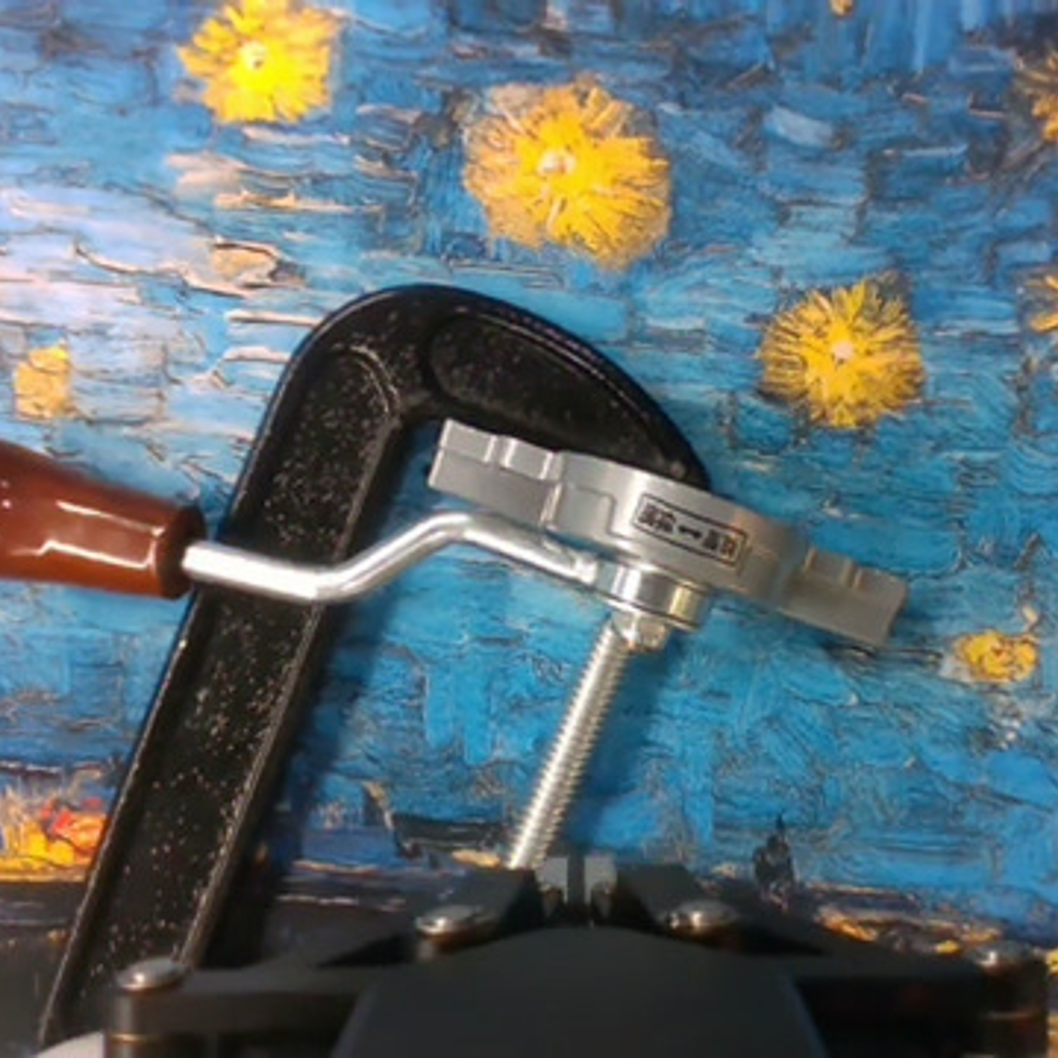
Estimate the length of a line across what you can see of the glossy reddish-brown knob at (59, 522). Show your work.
True size ≈ 3.2 cm
Endpoints: (45, 580), (73, 472)
Apparent size = √((73 - 45)² + (580 - 472)²) = 112 px
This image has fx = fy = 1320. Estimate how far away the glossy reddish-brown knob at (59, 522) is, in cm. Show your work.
Depth = focal length · true size / apparent size = 1320 · 3.2 / 112 = 37.7 cm
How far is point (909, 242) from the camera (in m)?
0.430
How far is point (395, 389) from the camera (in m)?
0.411
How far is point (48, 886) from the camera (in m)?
0.421
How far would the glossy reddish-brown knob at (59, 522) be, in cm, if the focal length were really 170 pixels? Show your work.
Depth = focal length · true size / apparent size = 170 · 3.2 / 112 = 4.9 cm
